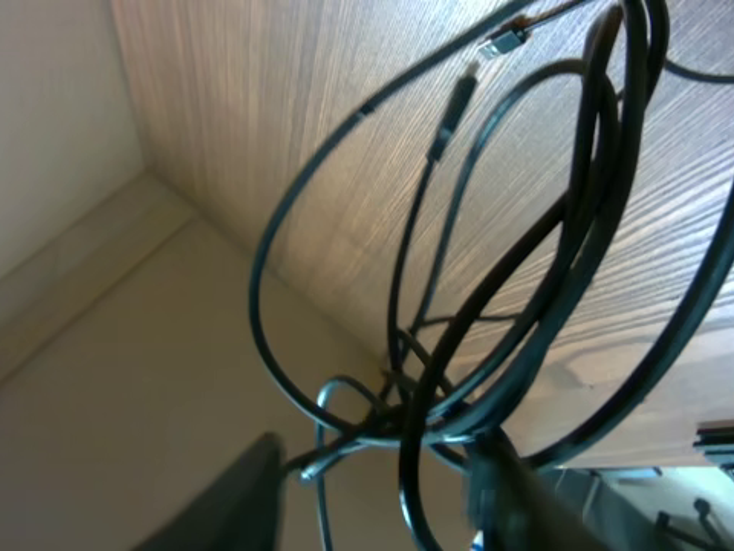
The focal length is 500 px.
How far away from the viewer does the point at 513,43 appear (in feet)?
0.980

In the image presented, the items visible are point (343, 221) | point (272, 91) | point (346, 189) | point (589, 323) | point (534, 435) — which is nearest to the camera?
point (589, 323)

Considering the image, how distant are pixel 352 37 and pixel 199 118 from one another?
296mm

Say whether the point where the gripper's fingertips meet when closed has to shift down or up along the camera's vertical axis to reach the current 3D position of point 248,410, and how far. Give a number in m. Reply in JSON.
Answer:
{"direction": "down", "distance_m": 0.167}

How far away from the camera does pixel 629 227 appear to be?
34.4cm

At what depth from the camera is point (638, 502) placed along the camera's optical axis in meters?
2.469

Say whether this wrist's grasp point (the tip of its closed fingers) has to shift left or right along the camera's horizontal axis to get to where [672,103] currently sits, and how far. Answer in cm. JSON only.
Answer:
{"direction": "right", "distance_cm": 16.7}

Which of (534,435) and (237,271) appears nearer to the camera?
(534,435)

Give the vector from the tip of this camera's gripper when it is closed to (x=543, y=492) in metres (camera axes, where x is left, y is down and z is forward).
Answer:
(-0.022, -0.005, -0.027)

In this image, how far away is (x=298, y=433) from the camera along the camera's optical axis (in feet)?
2.473

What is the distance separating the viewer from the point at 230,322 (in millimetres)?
779

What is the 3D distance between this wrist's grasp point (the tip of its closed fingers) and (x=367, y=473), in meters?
0.717

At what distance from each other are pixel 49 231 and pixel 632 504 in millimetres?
2806

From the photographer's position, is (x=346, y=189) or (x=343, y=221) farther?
(x=343, y=221)

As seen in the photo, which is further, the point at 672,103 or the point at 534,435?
the point at 534,435

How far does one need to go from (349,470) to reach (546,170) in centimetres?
56.9

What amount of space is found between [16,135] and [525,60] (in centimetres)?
54.8

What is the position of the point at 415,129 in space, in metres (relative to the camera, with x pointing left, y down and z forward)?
(-0.039, -0.119, 0.401)

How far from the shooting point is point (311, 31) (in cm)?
39.1

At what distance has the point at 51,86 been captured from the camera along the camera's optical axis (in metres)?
0.547

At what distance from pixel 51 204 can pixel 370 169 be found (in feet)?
1.591

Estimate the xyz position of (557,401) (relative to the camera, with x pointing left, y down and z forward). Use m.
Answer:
(-0.226, 0.150, 0.581)

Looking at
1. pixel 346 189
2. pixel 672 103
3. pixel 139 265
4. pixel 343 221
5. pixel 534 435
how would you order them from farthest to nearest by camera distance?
1. pixel 139 265
2. pixel 534 435
3. pixel 343 221
4. pixel 346 189
5. pixel 672 103

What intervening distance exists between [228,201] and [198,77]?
0.706 ft

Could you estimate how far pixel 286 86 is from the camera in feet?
1.500

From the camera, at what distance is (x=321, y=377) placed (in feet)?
2.588

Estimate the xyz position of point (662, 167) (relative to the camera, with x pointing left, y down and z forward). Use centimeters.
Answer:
(-18.3, -6.7, 29.8)
